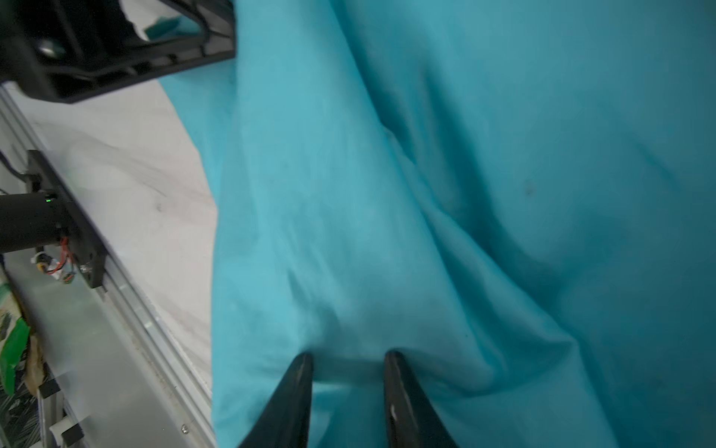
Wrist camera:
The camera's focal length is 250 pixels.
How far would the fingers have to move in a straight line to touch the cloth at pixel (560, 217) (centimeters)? 9.1 cm
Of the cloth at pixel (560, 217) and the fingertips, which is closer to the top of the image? the cloth at pixel (560, 217)
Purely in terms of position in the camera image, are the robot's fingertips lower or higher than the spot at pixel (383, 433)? higher
